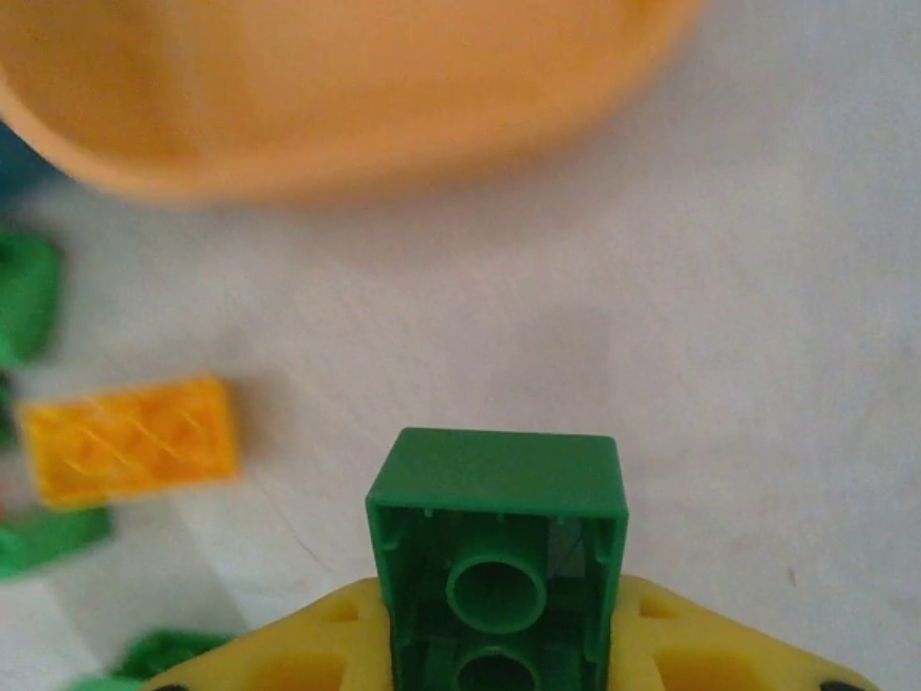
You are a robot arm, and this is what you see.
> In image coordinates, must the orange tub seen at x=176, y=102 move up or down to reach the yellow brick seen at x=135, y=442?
Down
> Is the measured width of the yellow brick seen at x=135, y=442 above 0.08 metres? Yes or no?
No
